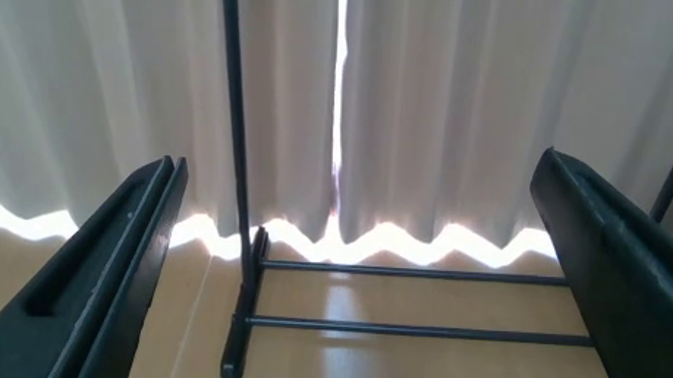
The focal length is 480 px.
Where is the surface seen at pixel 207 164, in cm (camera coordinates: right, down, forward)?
(-29.4, -5.6, 108.2)

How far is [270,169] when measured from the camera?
107.8 centimetres

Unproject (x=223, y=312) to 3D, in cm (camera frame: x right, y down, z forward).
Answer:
(-23.2, 25.1, 97.4)

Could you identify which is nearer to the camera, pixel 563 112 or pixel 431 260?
pixel 563 112

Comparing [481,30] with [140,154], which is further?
[140,154]

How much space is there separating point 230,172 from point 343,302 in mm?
370

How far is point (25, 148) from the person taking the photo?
1051 millimetres

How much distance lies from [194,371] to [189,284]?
217mm

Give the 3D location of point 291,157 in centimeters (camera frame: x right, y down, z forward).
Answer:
(-10.2, -7.1, 105.0)

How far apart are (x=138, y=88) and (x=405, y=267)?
0.681 m

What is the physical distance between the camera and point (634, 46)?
2.932 feet

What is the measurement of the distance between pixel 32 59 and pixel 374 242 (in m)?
0.814

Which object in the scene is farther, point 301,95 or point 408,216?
point 408,216

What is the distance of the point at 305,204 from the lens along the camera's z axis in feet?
3.616

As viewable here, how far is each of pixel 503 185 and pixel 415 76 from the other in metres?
0.322

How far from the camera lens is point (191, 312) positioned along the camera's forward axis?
3.193 ft

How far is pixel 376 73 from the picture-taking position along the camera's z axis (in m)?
0.925

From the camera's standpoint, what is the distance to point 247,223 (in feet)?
2.933

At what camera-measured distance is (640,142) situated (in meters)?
1.000

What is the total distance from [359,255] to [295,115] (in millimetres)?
360

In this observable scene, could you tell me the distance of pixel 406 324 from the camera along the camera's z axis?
3.196 feet
